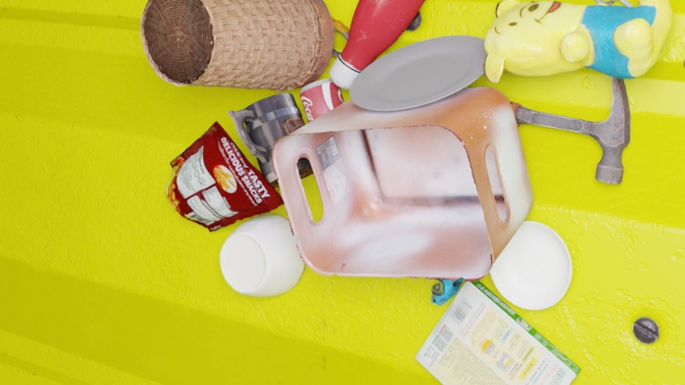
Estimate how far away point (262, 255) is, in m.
1.15
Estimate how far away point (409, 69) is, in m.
1.01
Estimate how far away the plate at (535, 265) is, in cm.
101.8
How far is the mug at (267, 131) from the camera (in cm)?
113.9
